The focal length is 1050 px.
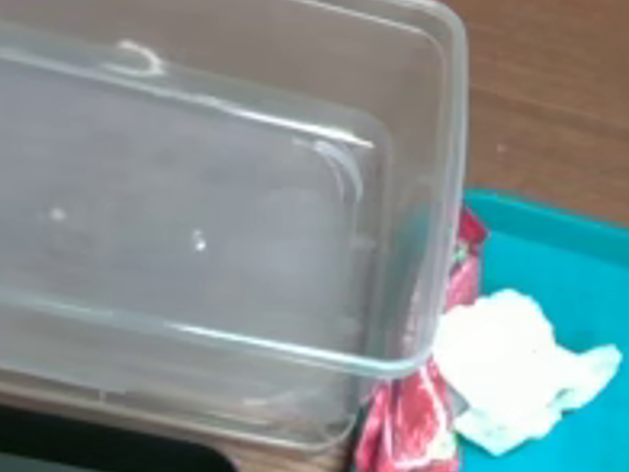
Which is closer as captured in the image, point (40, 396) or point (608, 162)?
point (40, 396)

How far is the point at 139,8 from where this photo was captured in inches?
20.03

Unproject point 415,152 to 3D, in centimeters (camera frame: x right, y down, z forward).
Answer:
(4.7, -3.8, 50.3)

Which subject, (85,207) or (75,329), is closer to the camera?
(75,329)

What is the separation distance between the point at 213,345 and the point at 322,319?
0.403 ft

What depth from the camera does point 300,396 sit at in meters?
0.449

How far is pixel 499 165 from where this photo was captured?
58.0 cm

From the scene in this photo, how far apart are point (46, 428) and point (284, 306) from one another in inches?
5.09

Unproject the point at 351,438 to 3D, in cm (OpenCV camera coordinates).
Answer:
(1.7, 9.5, 48.6)

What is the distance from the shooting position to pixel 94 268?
0.501 metres

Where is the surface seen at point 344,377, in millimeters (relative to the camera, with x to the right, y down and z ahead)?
(12, 57, 420)

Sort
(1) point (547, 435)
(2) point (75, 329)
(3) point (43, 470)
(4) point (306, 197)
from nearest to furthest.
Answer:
(2) point (75, 329), (3) point (43, 470), (1) point (547, 435), (4) point (306, 197)

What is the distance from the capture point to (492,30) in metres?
0.626

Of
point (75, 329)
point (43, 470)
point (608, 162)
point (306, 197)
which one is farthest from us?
point (608, 162)

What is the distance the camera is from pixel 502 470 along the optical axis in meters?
0.492

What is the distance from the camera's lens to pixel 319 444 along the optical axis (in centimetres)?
47.6

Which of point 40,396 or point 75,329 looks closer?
point 75,329

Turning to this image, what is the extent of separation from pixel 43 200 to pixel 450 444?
228 millimetres

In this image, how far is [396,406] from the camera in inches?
18.71

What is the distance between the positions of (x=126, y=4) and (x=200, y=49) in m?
0.043

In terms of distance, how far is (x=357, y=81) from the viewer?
53.1 cm

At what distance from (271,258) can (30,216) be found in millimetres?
118

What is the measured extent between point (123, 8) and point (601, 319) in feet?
0.935
